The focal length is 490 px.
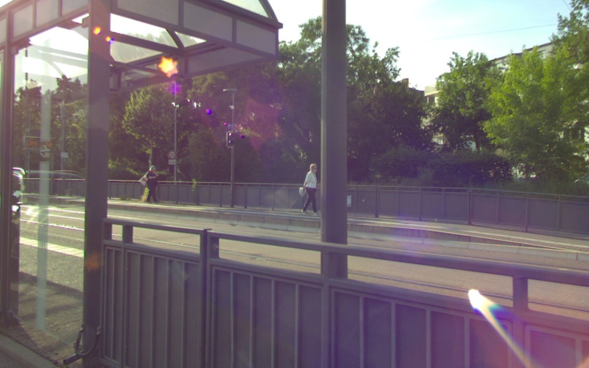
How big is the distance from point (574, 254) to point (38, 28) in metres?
9.44

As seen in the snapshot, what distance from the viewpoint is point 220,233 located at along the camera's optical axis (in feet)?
43.1

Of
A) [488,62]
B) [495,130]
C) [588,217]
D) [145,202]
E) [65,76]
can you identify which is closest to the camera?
[65,76]

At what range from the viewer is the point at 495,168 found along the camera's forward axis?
24073 mm

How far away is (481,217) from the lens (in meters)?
13.2

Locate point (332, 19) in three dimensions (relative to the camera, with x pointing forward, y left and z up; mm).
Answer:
(1897, -152, 633)

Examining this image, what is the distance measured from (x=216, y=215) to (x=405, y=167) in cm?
1427

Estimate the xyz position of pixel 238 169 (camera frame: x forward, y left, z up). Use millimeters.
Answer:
(34735, 4006, 986)

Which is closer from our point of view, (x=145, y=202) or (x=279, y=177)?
(x=145, y=202)

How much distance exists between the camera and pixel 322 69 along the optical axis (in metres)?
1.90

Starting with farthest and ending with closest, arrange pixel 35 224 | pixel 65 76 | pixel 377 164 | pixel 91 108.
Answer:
pixel 377 164 > pixel 35 224 > pixel 65 76 > pixel 91 108

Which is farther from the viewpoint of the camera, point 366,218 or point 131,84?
point 366,218

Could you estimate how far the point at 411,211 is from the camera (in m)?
14.5

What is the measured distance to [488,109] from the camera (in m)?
24.9

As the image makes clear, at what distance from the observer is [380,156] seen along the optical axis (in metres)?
28.8

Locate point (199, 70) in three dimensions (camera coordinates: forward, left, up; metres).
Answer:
(5.04, 1.01, 1.16)

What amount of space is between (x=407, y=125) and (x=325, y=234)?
2058cm

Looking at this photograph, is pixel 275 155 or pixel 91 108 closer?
pixel 91 108

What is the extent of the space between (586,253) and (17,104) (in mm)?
9465

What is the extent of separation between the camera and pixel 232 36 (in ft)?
12.6

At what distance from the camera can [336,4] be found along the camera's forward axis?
206cm

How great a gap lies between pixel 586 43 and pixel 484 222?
2917 centimetres

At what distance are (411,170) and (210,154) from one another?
41.5 feet
